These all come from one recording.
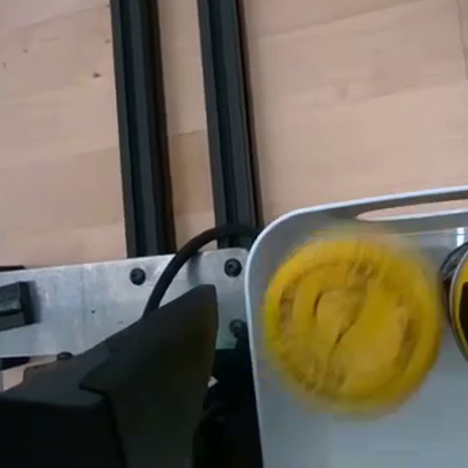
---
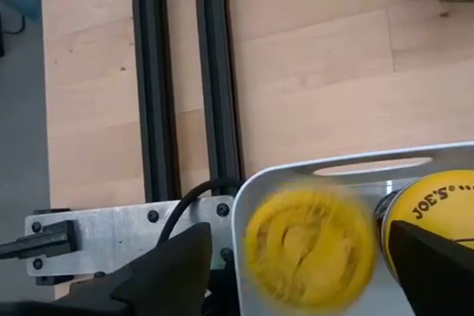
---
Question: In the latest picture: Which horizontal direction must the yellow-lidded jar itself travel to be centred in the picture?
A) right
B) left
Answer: B)

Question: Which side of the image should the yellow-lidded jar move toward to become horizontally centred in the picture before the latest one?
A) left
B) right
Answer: A)

